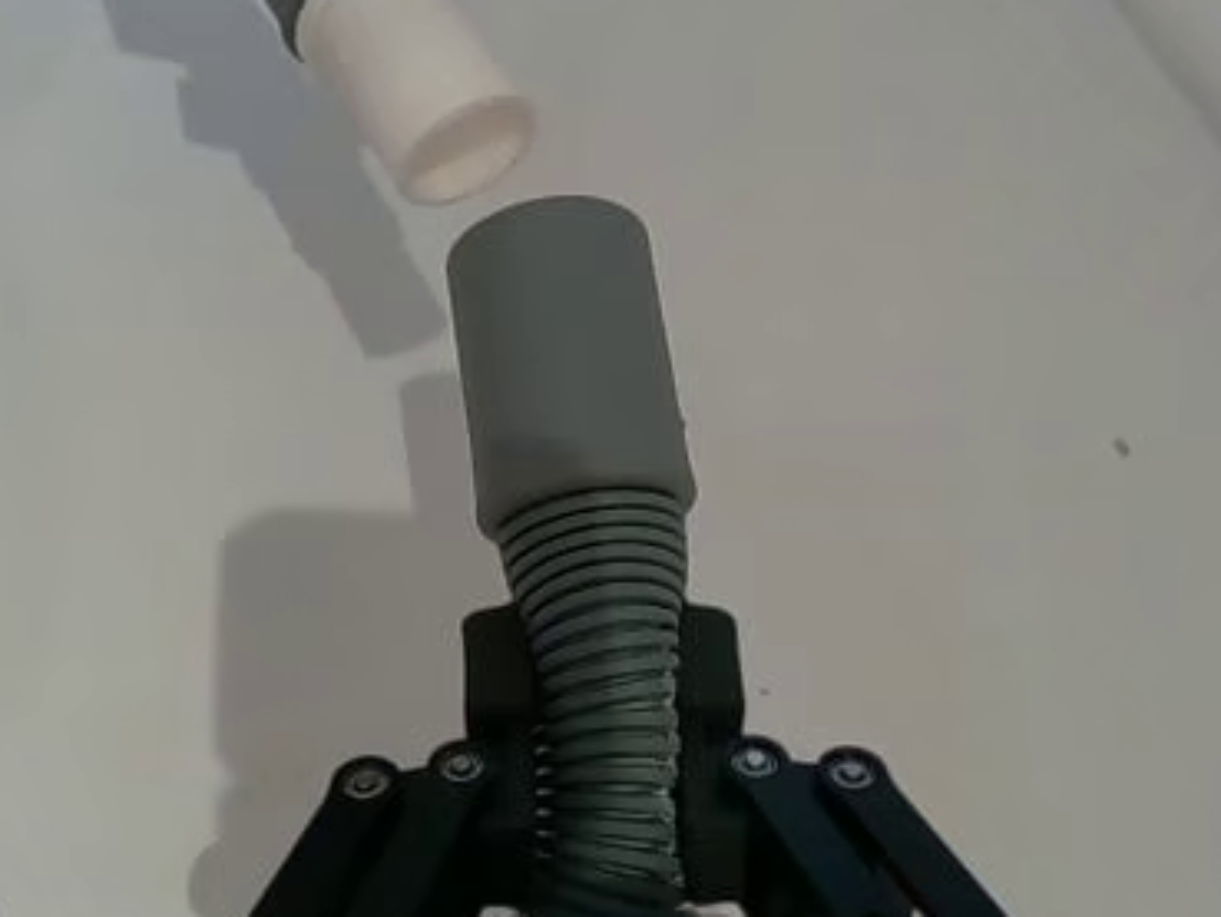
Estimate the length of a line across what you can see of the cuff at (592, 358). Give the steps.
Physical size ~ 2.7 cm
Edges: (462, 379), (667, 346)
Apparent size = sqrt((667 - 462)**2 + (379 - 346)**2) = 208 px
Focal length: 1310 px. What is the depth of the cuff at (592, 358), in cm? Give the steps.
Depth = focal length * physical size / apparent size = 1310 * 2.7 / 208 = 17.0 cm
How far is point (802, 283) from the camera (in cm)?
35.7
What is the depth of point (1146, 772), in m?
0.310
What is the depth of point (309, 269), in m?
0.313
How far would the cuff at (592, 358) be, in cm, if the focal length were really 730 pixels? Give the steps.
Depth = focal length * physical size / apparent size = 730 * 2.7 / 208 = 9.5 cm
